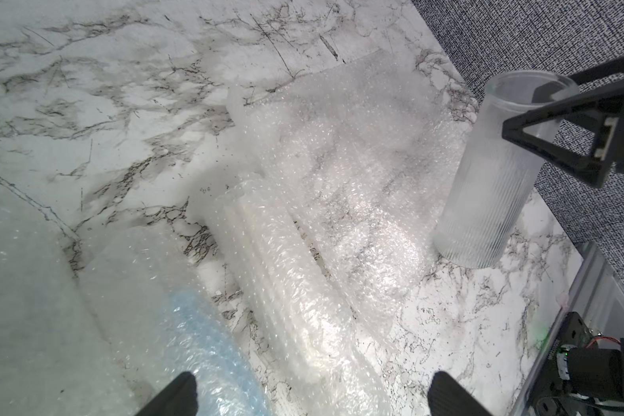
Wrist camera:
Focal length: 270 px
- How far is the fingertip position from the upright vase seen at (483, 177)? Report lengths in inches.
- 9.8 inches
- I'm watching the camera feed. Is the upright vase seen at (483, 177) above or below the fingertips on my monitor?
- above
